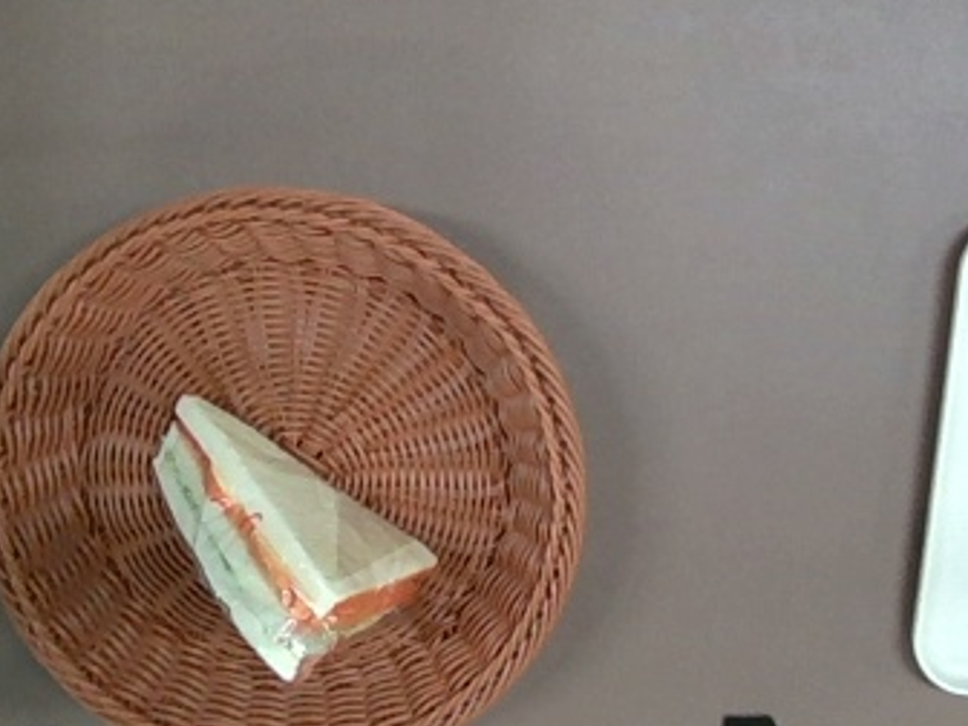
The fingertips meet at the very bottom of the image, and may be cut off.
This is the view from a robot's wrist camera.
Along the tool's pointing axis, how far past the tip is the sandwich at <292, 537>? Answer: Roughly 31.4 cm
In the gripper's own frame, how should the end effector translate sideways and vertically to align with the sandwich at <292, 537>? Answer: Left by 9.4 cm; down by 7.6 cm
